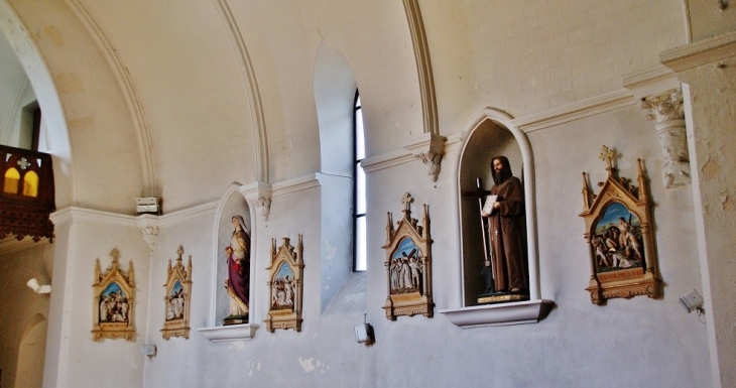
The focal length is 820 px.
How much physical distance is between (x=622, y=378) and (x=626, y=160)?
1.93 m

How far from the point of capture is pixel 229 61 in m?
11.3

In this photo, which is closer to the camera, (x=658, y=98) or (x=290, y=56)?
(x=658, y=98)

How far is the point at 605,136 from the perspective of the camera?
7.58 meters

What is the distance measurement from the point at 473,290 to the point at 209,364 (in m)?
4.43

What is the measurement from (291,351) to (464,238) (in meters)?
2.89

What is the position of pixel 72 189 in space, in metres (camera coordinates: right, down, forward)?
(-4.46, -0.06, 12.32)

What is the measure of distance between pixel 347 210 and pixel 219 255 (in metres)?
2.23

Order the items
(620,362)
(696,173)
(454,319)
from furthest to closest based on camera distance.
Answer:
1. (454,319)
2. (620,362)
3. (696,173)

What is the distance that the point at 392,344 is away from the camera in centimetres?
891

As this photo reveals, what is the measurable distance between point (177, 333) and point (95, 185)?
267 centimetres

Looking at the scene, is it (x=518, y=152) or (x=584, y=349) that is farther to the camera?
(x=518, y=152)

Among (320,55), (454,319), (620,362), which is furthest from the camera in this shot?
(320,55)

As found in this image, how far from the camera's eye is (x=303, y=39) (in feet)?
34.0

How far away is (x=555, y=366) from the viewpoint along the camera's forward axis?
7520mm

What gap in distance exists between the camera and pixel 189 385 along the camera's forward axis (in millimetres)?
11469

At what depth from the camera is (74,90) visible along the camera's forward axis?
1245 cm

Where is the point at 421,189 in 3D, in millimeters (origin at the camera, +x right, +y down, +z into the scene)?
(599, -45, 9086)

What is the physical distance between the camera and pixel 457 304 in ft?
27.6

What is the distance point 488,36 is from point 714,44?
298 centimetres

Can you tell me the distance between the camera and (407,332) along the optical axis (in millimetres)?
8812

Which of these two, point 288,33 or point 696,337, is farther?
point 288,33

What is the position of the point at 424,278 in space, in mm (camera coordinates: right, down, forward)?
(609, 906, 8750)
